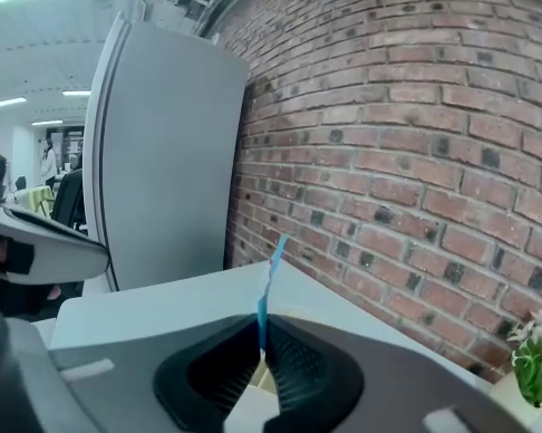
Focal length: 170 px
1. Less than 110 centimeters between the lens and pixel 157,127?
yes
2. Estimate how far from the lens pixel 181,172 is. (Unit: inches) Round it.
about 22 inches
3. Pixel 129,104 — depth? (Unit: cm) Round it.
about 37 centimeters
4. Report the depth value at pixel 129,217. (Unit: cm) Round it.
about 46 centimeters
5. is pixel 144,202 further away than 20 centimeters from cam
yes
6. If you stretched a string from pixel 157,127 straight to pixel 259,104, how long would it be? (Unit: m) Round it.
about 0.41 meters
